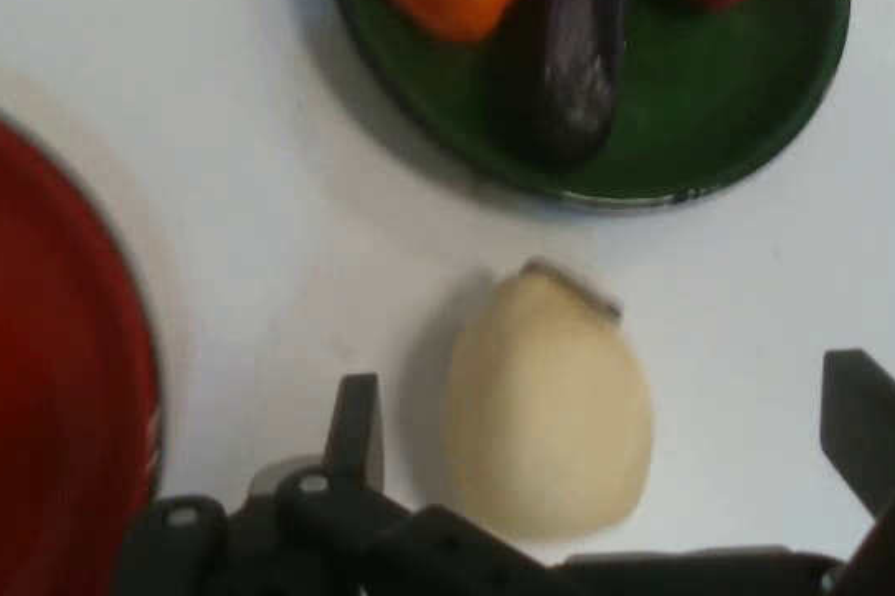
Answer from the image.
- How far should the jaws open to grab the yellow pear at <549, 410>? I need it in mm. Roughly is fine.
- 71 millimeters
- Tell me the distance from the viewpoint to the yellow pear at <549, 410>. I need it in mm. Roughly is fine.
- 325 millimeters
